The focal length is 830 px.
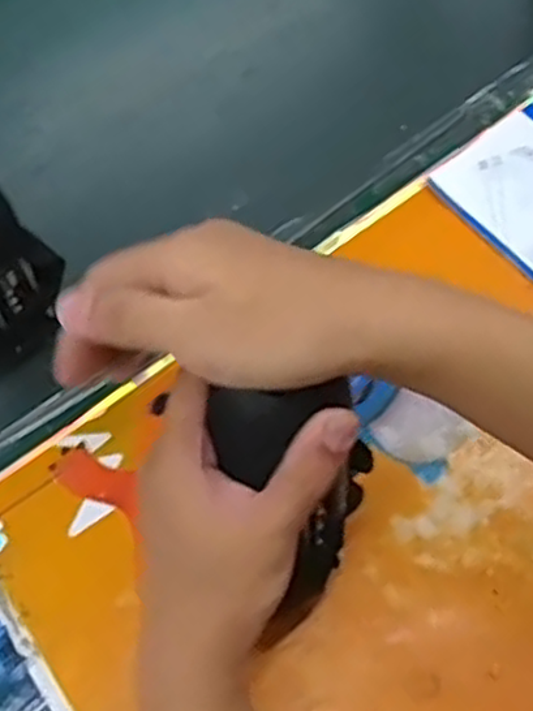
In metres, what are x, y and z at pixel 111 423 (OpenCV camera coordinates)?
(-0.093, 0.039, 0.530)

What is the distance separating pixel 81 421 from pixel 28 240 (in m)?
0.118

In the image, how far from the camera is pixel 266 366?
348mm

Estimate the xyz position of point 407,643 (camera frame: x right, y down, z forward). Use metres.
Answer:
(0.076, 0.149, 0.467)

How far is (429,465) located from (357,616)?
3.71 inches

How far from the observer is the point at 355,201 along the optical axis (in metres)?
0.589

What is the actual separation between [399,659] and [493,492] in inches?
4.18

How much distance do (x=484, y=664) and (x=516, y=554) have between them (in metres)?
0.061

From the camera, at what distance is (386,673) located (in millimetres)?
463

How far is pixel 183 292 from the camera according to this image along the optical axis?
1.161ft

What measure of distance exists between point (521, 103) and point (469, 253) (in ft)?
0.485

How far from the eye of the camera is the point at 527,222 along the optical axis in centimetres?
57.4

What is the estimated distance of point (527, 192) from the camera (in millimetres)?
581

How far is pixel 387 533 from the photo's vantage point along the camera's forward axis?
49.3cm

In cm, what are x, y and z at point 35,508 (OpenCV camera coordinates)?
(-13.1, 8.4, 51.2)

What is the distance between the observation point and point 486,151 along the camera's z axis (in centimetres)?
60.0

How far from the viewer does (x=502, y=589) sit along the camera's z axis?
0.475 m

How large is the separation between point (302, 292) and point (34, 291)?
0.221 meters
